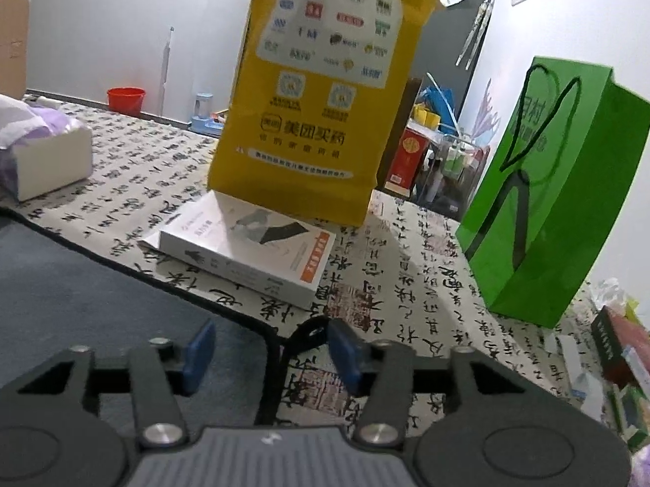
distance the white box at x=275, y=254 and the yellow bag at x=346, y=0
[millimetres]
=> 222mm
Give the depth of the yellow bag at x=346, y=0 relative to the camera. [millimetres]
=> 254mm
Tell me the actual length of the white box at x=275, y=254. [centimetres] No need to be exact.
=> 13cm
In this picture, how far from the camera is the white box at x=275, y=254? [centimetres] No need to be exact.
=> 29cm
